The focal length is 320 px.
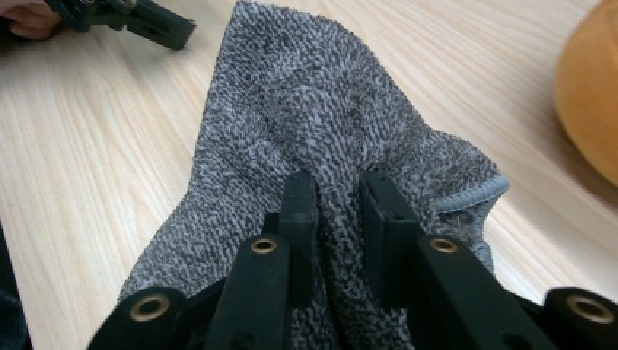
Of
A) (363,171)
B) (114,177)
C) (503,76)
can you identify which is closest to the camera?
(363,171)

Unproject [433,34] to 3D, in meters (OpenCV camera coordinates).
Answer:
(0.094, -0.106, 0.235)

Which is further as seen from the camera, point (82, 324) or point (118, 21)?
point (118, 21)

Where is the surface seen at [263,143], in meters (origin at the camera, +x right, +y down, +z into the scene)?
(-0.016, -0.012, 0.115)

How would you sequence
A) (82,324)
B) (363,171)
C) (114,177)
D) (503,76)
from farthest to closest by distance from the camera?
(503,76) > (114,177) > (82,324) > (363,171)

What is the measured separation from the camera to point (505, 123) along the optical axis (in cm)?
19.8

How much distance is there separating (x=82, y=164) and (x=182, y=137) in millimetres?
61

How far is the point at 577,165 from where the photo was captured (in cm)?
18.3

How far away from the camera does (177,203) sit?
0.580 feet

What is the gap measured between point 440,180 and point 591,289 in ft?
0.334

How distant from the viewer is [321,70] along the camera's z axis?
0.387 feet

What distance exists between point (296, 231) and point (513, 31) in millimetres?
255

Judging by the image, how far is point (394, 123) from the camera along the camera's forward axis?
0.423ft

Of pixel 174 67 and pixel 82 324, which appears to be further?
pixel 174 67

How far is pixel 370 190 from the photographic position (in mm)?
90

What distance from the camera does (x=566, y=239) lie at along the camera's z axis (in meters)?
0.164

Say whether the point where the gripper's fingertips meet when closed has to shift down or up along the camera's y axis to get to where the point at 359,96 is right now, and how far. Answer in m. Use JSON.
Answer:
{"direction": "up", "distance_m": 0.039}

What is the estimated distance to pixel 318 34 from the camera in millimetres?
128

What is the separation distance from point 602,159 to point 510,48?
11.2cm

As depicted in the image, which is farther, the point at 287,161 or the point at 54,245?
the point at 54,245

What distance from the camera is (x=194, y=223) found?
106 millimetres

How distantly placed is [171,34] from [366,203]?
202 millimetres

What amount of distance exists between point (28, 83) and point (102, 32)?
2.50 inches

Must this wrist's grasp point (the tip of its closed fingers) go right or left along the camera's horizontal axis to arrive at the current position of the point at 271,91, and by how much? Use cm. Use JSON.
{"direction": "left", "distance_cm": 2.3}

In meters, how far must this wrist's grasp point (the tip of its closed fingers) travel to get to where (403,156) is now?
0.037

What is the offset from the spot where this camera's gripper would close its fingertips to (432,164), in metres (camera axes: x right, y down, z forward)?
(0.043, -0.013, 0.019)

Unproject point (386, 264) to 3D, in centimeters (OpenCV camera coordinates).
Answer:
(1.9, 2.1, 7.6)
